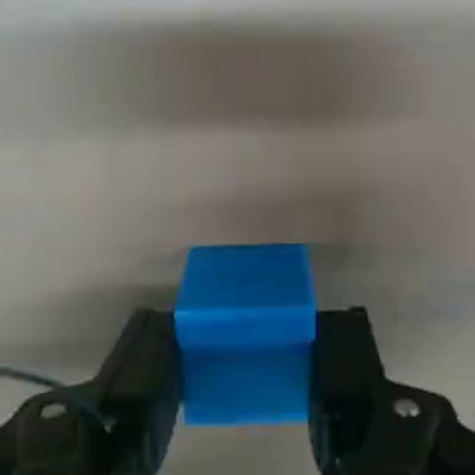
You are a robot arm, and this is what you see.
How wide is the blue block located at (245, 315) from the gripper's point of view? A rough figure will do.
I'd say 3 cm.

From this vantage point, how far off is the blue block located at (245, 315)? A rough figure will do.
It's 12 cm away.

